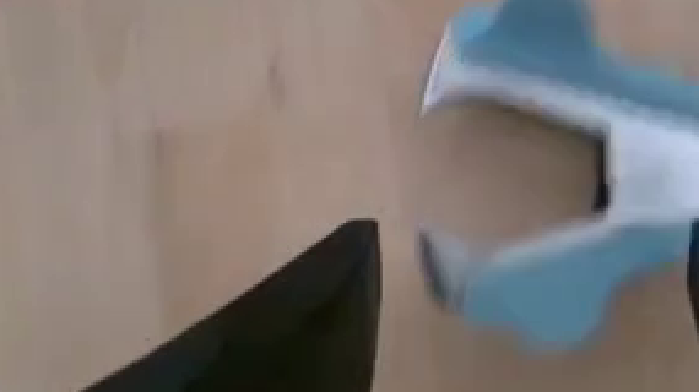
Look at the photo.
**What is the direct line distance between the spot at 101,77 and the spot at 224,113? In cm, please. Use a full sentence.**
Measured in 3D, the distance from the spot at 101,77 to the spot at 224,113 is 2.5 centimetres.

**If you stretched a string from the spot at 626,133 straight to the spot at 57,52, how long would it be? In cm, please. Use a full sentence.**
The actual distance between the spot at 626,133 and the spot at 57,52 is close to 10.7 centimetres.

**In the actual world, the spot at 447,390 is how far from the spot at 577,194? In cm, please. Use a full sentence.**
The spot at 447,390 and the spot at 577,194 are 4.0 centimetres apart.

